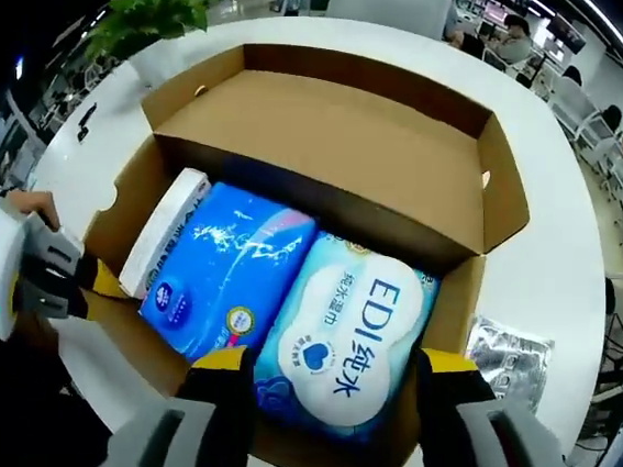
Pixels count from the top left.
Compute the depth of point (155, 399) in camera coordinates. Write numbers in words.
seventeen centimetres

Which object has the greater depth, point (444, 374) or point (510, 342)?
point (510, 342)

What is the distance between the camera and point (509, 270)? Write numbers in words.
twenty-four centimetres

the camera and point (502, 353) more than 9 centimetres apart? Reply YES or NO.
YES

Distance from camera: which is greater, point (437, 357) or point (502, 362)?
point (502, 362)

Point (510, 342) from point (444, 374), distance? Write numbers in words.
twenty-four centimetres

